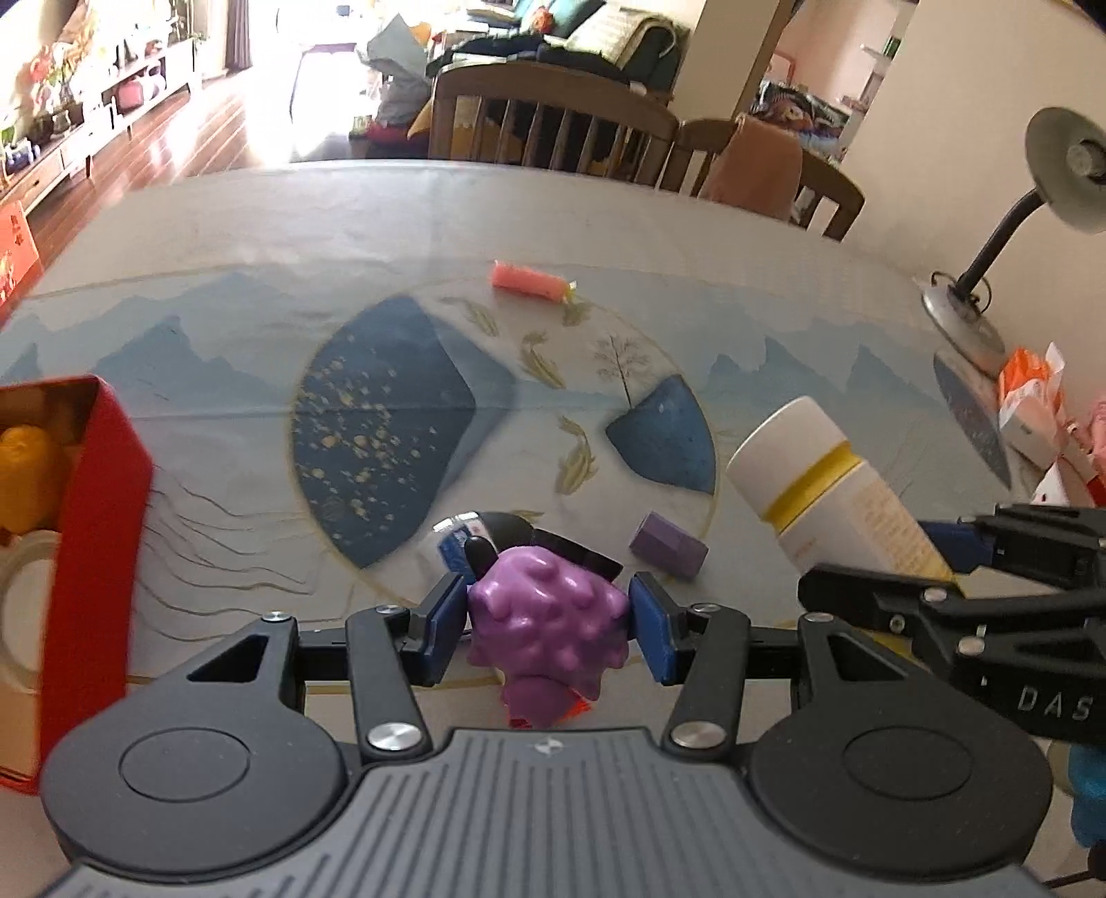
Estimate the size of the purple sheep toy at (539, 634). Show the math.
True size ~ 3.8 cm
Endpoints: (505, 679), (590, 571)
Size in pixels = sqrt((590 - 505)**2 + (679 - 571)**2) = 137 px
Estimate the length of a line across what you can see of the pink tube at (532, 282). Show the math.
True size ~ 5.6 cm
Endpoints: (491, 273), (571, 292)
Size in pixels = sqrt((571 - 491)**2 + (292 - 273)**2) = 82 px
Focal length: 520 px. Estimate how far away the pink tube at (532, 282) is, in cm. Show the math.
Distance from the camera = focal length * true size / size in pixels = 520 * 5.6 / 82 = 35.5 cm
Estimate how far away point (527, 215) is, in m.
0.41
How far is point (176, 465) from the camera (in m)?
0.22
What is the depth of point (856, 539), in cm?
13.5
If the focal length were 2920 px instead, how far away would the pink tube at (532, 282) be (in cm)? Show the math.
Distance from the camera = focal length * true size / size in pixels = 2920 * 5.6 / 82 = 199.4 cm
